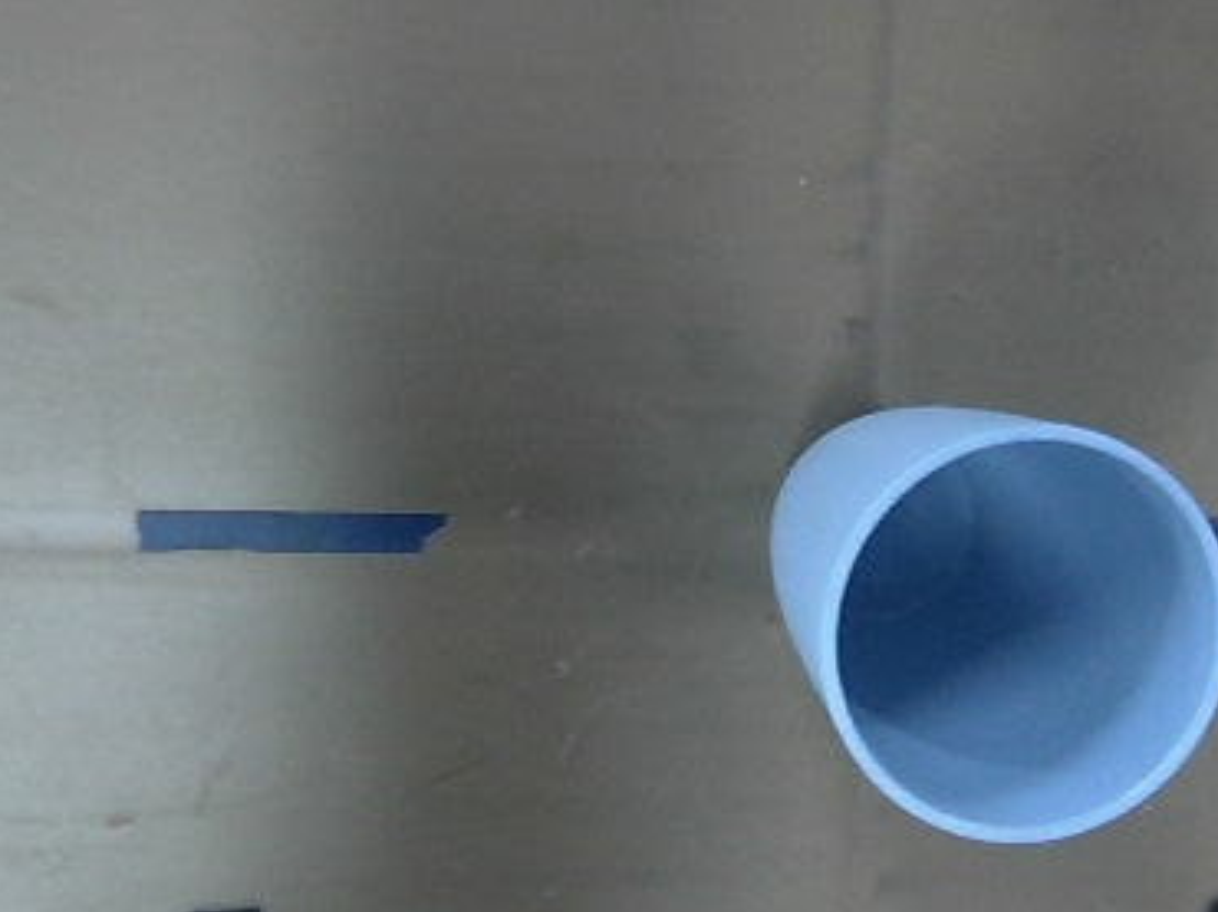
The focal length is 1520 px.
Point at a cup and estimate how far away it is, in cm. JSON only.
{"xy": [999, 581], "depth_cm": 36.8}
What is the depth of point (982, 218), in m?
0.373
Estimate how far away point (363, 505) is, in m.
0.369
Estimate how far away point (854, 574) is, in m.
0.379
